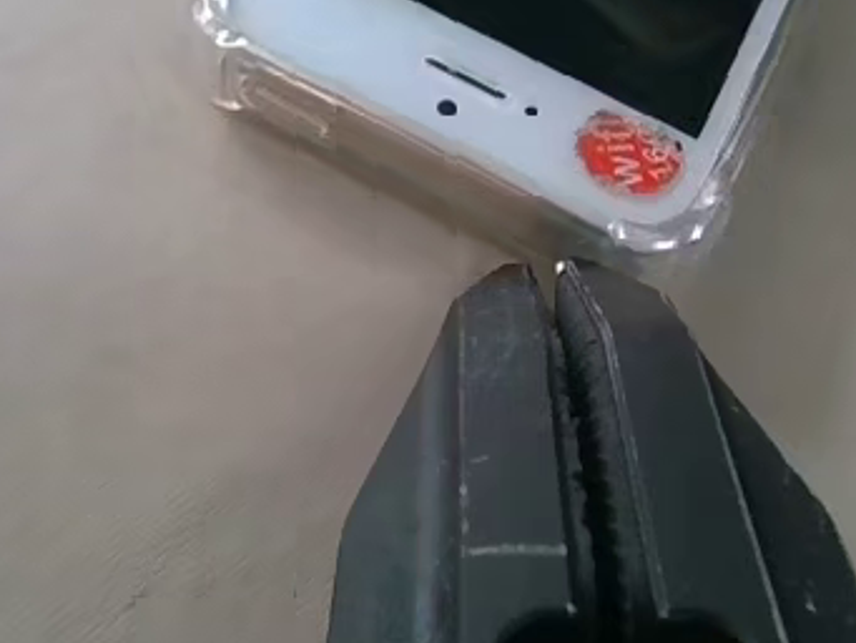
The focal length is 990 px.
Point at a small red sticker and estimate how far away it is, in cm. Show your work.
Location: (628, 154)
Endpoints: (578, 132), (677, 181)
Size in the image = √((677 − 578)² + (181 − 132)²) = 110 px
Actual size ≈ 1.2 cm
Depth = focal length × actual size ÷ size in the image = 990 × 1.2 ÷ 110 = 10.8 cm
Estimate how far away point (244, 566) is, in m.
0.087
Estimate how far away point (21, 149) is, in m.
0.105
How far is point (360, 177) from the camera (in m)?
0.112
